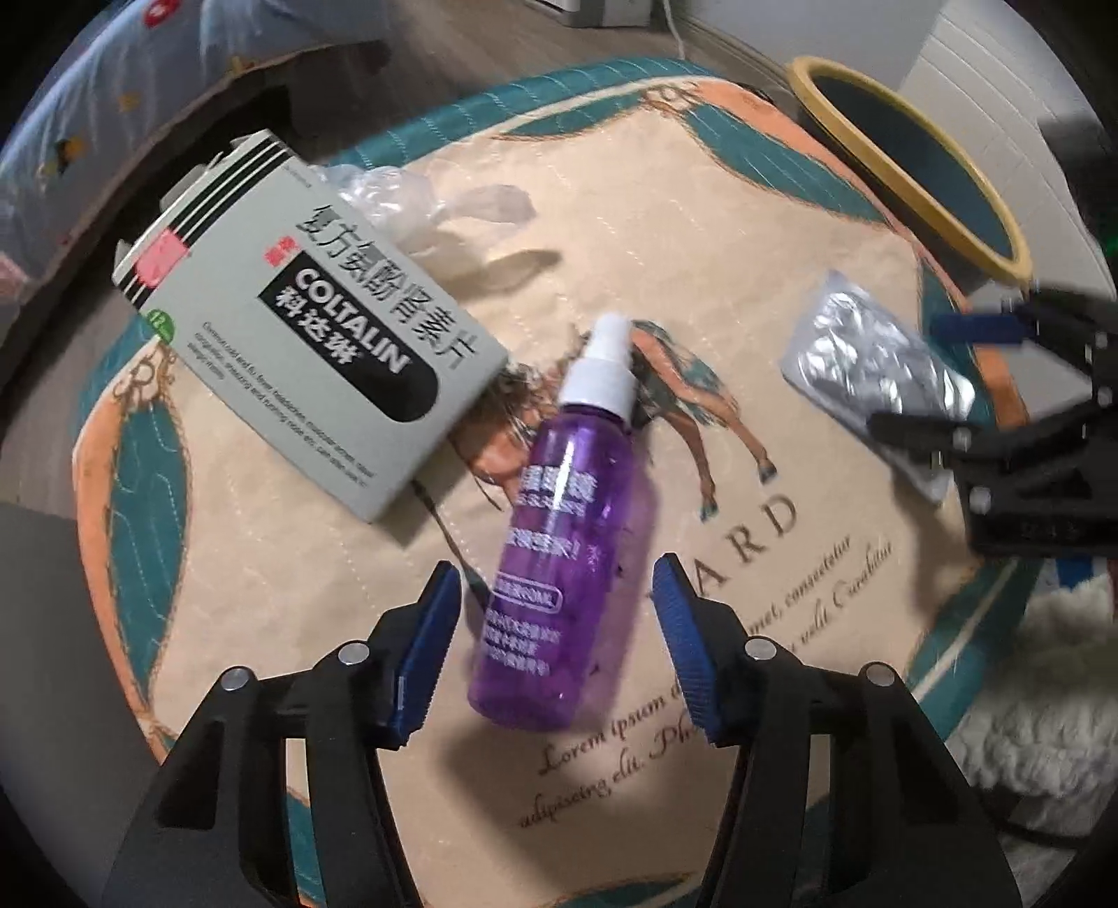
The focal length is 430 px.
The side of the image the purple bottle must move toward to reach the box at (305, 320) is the left.
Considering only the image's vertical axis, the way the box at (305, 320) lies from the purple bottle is up.
